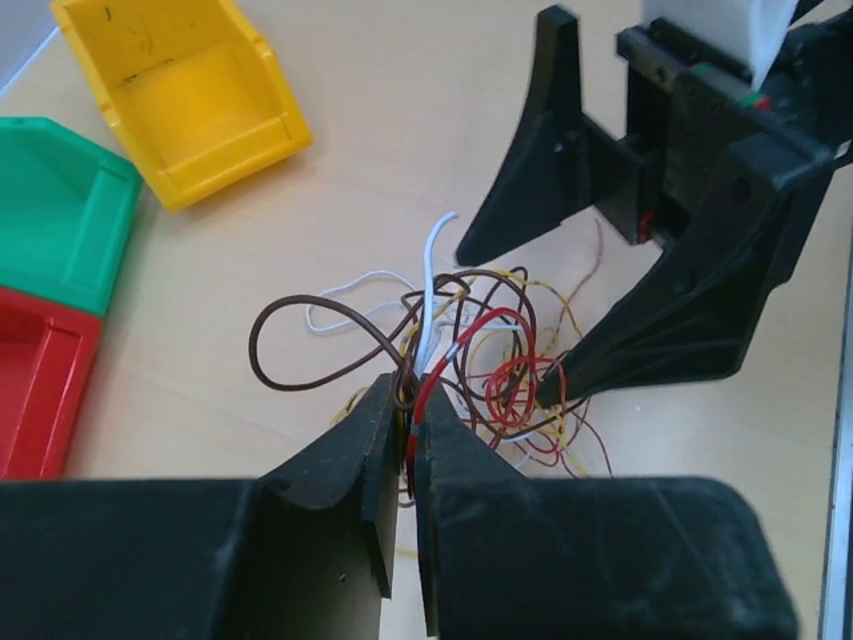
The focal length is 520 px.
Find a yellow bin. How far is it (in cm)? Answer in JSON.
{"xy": [193, 96], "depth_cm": 44.6}
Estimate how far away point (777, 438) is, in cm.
33.0
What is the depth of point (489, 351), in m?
0.356
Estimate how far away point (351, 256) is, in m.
0.388
